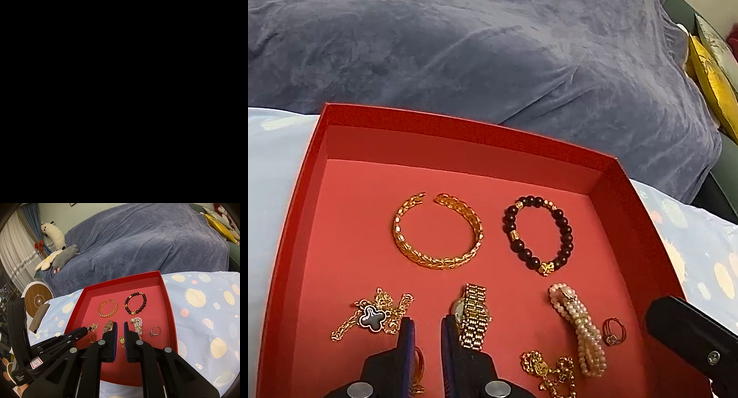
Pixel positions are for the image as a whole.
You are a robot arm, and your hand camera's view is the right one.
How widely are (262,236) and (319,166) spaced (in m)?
0.058

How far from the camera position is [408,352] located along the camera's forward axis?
9.0cm

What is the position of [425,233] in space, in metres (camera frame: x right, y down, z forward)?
(-0.043, 0.022, 0.203)

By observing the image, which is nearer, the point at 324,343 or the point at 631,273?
the point at 324,343

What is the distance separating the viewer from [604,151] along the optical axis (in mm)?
832

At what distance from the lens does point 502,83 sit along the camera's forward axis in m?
0.682

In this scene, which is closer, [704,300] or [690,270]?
[704,300]

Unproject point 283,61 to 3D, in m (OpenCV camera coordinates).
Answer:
(-0.405, -0.304, 0.521)

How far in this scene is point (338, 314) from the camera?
0.477 feet

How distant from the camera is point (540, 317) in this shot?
19.4 cm

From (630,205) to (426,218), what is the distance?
0.538 feet

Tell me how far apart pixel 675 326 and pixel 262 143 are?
0.926 feet

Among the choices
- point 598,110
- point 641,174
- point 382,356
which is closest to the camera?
point 382,356

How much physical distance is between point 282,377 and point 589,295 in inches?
7.87

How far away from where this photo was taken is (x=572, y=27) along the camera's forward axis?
905mm

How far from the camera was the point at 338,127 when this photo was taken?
20.0 centimetres

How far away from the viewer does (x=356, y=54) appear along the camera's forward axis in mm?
568
